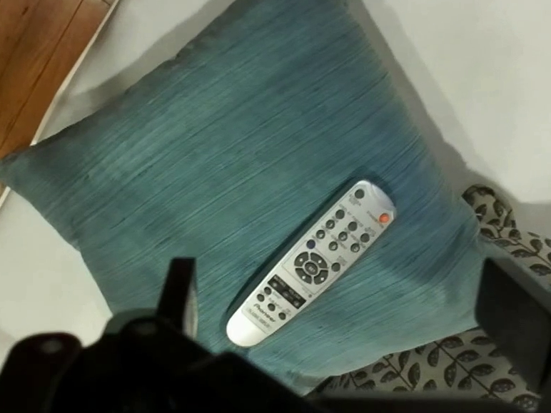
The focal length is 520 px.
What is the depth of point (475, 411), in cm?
9.2
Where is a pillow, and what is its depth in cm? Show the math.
Pixel: (193, 173)
Endpoints: (164, 63), (373, 359)
Apparent size = √((373 − 164)² + (359 − 63)²) = 362 px
True size ≈ 30.1 cm
Depth = focal length × true size / apparent size = 520 × 30.1 / 362 = 43.2 cm
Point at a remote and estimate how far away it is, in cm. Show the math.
Pixel: (351, 223)
Endpoints: (233, 342), (383, 192)
Apparent size = √((383 − 233)² + (342 − 192)²) = 212 px
True size ≈ 16.8 cm
Depth = focal length × true size / apparent size = 520 × 16.8 / 212 = 41.2 cm
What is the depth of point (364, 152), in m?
0.41
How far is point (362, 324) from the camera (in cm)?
43.1
